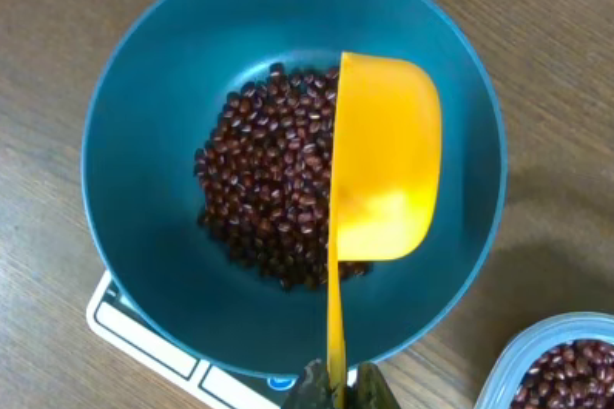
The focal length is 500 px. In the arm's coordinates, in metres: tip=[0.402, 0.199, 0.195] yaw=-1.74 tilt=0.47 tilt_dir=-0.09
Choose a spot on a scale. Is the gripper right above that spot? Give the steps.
Scale: pixel (246, 397)
Spot straight below the gripper: (362, 286)
Gap right in the picture ≈ -0.066 m
Gap up in the picture ≈ -0.068 m
Picture right, in the arm's axes = (cos(yaw), sin(yaw)) = (cos(-1.74), sin(-1.74)) = (-0.168, -0.986)
Picture up, in the arm's axes = (-sin(yaw), cos(yaw)) = (0.986, -0.168)
Move = gap right × picture right + gap up × picture up = -0.066 × (-0.168, -0.986) + (-0.068) × (0.986, -0.168) = (-0.056, 0.077) m
Target = tip + move = (0.402, 0.199) + (-0.056, 0.077) = (0.346, 0.276) m
Length of the move = √((-0.056)² + 0.077²) = 0.095 m
Lined up (within 0.02 m)? 0.095 ≥ 0.02, so no
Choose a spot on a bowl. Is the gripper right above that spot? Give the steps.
Bowl: pixel (289, 8)
Spot straight below the gripper: (362, 286)
Gap right in the picture ≈ -0.034 m
Gap up in the picture ≈ 0.128 m
Picture right, in the arm's axes = (cos(yaw), sin(yaw)) = (cos(-1.74), sin(-1.74)) = (-0.168, -0.986)
Picture up, in the arm's axes = (-sin(yaw), cos(yaw)) = (0.986, -0.168)
Move = gap right × picture right + gap up × picture up = -0.034 × (-0.168, -0.986) + 0.128 × (0.986, -0.168) = (0.132, 0.012) m
Target = tip + move = (0.402, 0.199) + (0.132, 0.012) = (0.534, 0.211) m
Length of the move = √(0.132² + 0.012²) = 0.133 m
Lined up (within 0.02 m)? 0.133 ≥ 0.02, so no
